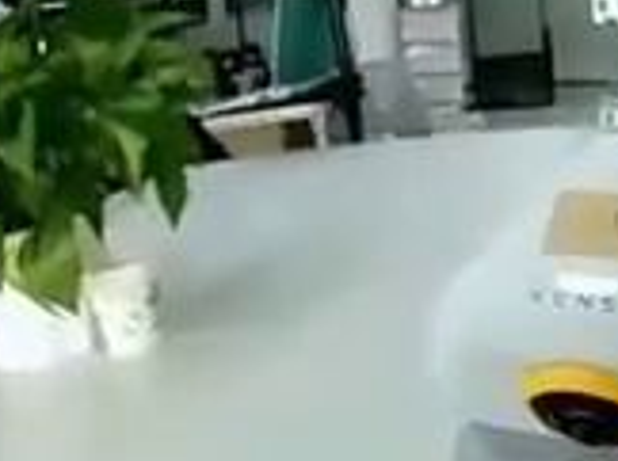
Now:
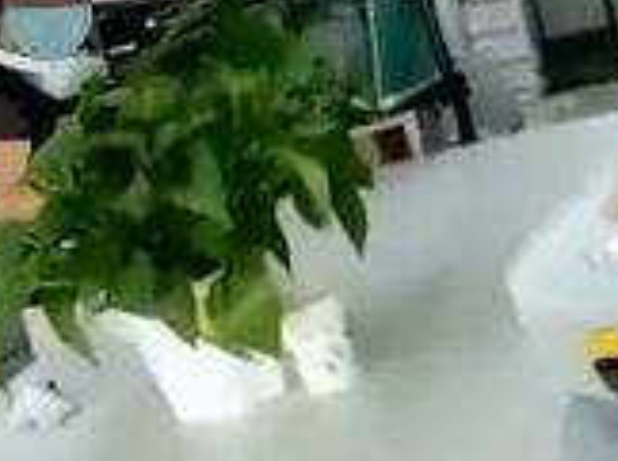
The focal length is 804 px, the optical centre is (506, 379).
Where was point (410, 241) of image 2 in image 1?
[257, 226]
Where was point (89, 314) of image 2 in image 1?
out of view
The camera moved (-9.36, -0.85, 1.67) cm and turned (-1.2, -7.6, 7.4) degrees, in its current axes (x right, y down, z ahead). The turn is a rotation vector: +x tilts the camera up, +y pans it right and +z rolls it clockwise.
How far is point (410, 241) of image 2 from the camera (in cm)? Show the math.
Same point in image 1: (257, 226)
Lens distortion: too large to triangulate
Depth by eye ~ 106.3 cm
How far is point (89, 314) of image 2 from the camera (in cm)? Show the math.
Same point in image 1: out of view, so can't triangulate
Depth by eye ~ 60.8 cm
